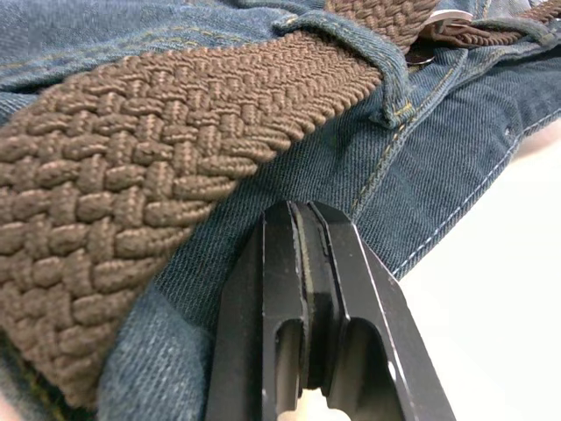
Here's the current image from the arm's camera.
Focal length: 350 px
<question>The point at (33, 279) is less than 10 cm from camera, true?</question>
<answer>yes</answer>
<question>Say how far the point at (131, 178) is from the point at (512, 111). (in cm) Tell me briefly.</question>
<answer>The point at (131, 178) and the point at (512, 111) are 13.9 cm apart.</answer>
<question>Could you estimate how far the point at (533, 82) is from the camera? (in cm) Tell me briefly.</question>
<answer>The camera is separated from the point at (533, 82) by 14.5 cm.</answer>
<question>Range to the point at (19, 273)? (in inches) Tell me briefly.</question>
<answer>The point at (19, 273) has a depth from the camera of 2.1 in.</answer>
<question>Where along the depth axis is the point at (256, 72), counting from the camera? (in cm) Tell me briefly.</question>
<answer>Relative to the camera, the point at (256, 72) sits at a depth of 7.5 cm.</answer>
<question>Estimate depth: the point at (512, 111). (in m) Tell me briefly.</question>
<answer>The depth of the point at (512, 111) is 0.131 m.</answer>
